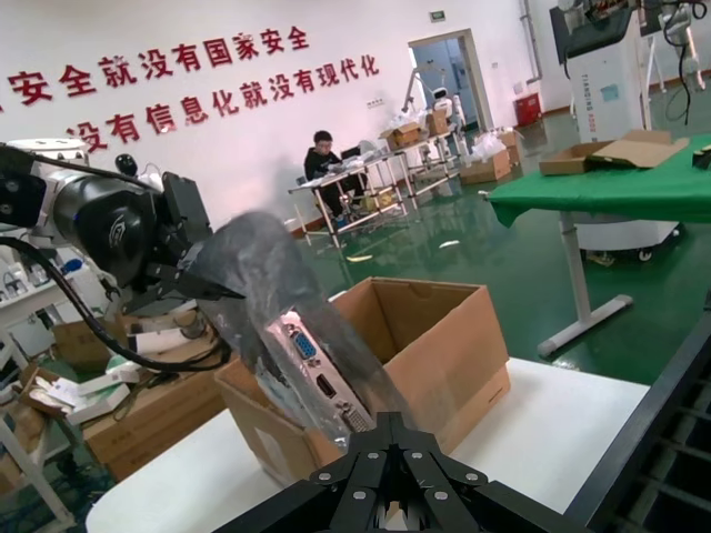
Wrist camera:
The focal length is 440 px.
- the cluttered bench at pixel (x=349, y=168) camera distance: 14.6 ft
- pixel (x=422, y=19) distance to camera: 20.7 ft
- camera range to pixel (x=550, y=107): 24.2 ft
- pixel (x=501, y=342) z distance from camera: 1.9 ft
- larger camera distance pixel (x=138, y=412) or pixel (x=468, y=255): pixel (x=468, y=255)
